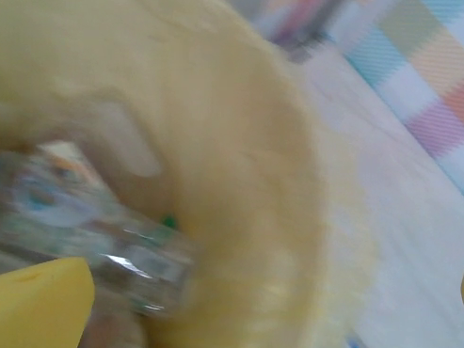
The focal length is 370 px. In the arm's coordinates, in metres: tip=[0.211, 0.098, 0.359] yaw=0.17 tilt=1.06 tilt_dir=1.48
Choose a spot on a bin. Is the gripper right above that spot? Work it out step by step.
Bin: at (242, 154)
Where the gripper would land: (129, 339)
Offset right in the picture ≈ 0.026 m
Offset up in the picture ≈ 0.095 m
Picture right, in the arm's axes = (cos(yaw), sin(yaw)) = (cos(0.17), sin(0.17)) = (0.986, 0.169)
Picture up, in the arm's axes = (-sin(yaw), cos(yaw)) = (-0.169, 0.986)
Move = offset right × picture right + offset up × picture up = 0.026 × (0.986, 0.169) + 0.095 × (-0.169, 0.986) = (0.010, 0.098) m
New position = tip + move = (0.211, 0.098) + (0.010, 0.098) = (0.221, 0.196) m
Length of the move = √(0.010² + 0.098²) = 0.099 m
Lined up (within 0.02 m)? 0.099 ≥ 0.02, so no
